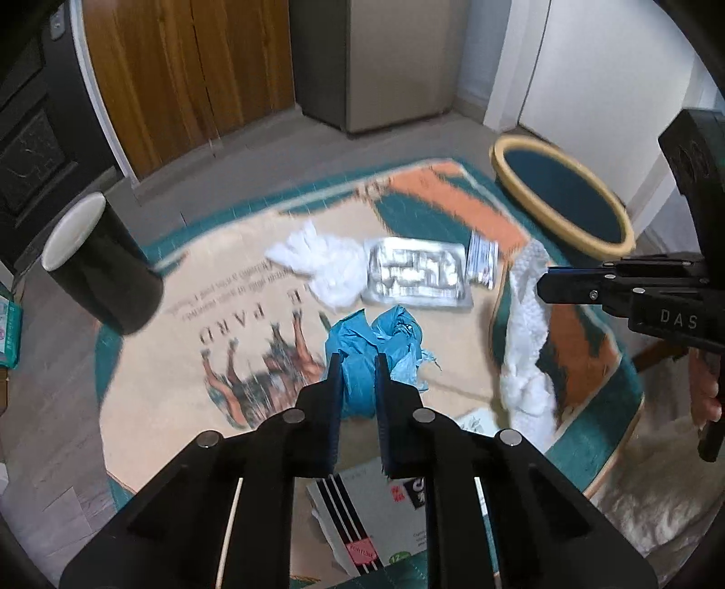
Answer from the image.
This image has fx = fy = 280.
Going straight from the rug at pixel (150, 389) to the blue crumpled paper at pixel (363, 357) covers 19.1 centimeters.
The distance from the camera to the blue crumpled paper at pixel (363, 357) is 13.2 centimeters.
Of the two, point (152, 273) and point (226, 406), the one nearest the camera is point (226, 406).
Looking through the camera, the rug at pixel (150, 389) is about 17.8 centimeters away.
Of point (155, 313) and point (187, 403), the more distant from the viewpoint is point (155, 313).
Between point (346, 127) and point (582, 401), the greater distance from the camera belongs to point (346, 127).
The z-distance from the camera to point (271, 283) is 23.7 centimeters.
